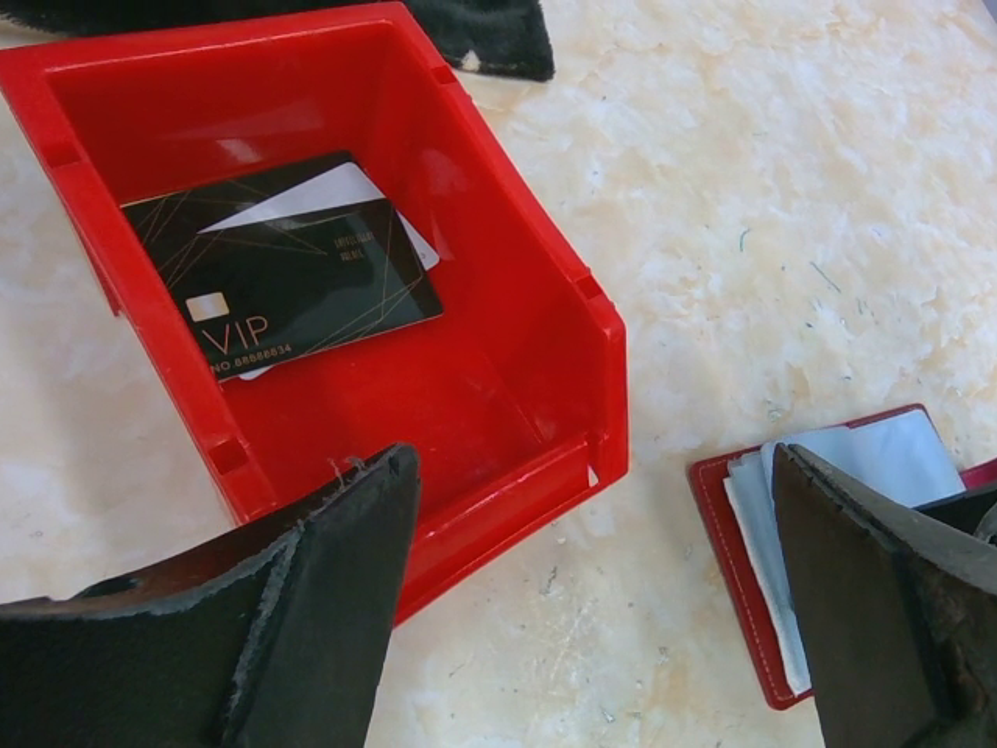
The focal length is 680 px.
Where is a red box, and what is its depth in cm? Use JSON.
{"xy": [158, 112], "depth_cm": 20.2}
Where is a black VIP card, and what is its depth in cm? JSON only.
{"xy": [292, 273], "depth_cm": 23.5}
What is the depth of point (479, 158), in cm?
22.1
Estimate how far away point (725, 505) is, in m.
0.290
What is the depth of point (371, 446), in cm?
24.4
